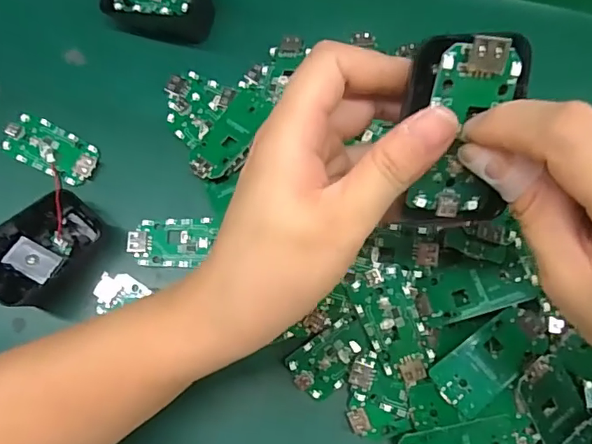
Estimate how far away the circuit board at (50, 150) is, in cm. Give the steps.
Endpoints: (5, 127), (95, 171)
Real size ≈ 6.4 cm
Size in pixels = sqrt((95 - 5)^2 + (171 - 127)^2) = 100 px
Focal length ≈ 510 px
Distance from the camera = focal length * real size / size in pixels = 510 * 6.4 / 100 = 32.6 cm
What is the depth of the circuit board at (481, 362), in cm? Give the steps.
Endpoints: (443, 399), (544, 316)
Real size ≈ 7.0 cm
Size in pixels = sqrt((544 - 443)^2 + (399 - 316)^2) = 131 px
Distance from the camera = focal length * real size / size in pixels = 510 * 7.0 / 131 = 27.3 cm
